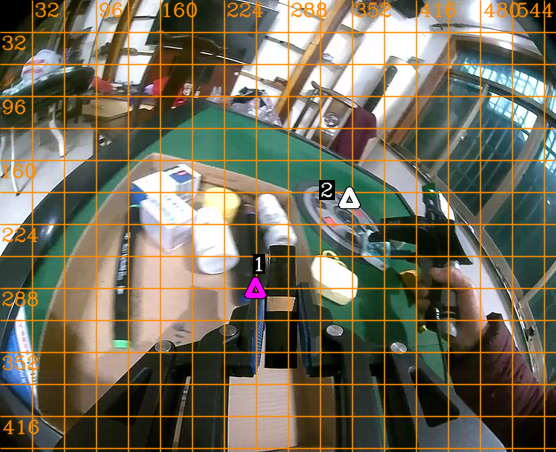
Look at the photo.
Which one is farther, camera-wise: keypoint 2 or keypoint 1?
keypoint 2
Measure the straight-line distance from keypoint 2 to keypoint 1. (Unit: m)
about 0.431 m
